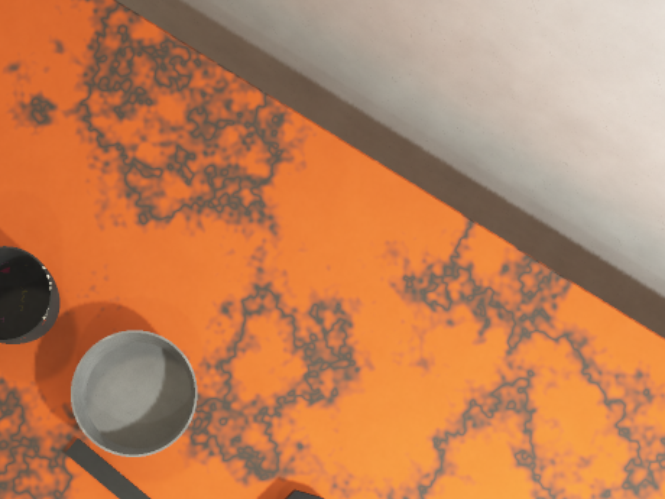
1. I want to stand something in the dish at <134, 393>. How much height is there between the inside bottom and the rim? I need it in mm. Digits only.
31
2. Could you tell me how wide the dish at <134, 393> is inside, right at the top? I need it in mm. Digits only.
88
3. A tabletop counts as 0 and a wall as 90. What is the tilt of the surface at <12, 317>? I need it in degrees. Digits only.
0
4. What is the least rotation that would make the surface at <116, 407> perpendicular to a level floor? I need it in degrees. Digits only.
90
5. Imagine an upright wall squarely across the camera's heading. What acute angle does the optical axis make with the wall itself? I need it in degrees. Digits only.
12
